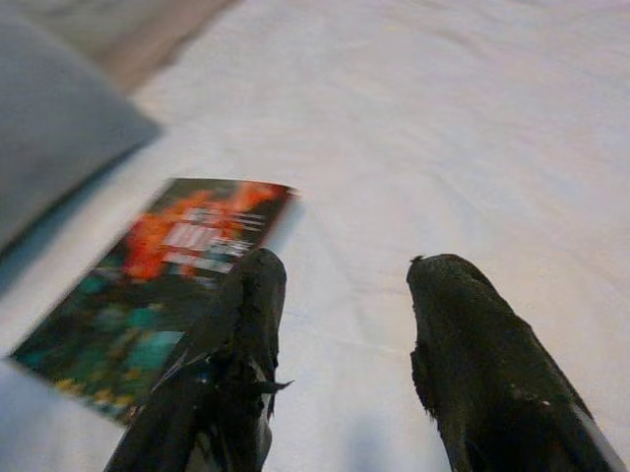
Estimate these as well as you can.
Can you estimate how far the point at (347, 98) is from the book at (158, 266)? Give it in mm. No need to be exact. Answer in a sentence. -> I'd say 261 mm.
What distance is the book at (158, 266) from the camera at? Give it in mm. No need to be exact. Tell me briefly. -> Somewhere near 308 mm.
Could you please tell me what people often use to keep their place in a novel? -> A bookmark.
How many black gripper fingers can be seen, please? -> Two gripper fingers.
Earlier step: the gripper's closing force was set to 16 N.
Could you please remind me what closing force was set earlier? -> 16 N.
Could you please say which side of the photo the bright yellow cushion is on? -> It's on the left, but it's grey, not yellow.
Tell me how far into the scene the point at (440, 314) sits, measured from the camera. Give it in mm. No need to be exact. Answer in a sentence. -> It's 79 mm away.
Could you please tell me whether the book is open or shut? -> The book is shut.
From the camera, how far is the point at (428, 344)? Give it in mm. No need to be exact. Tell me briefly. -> 84 mm from the camera.
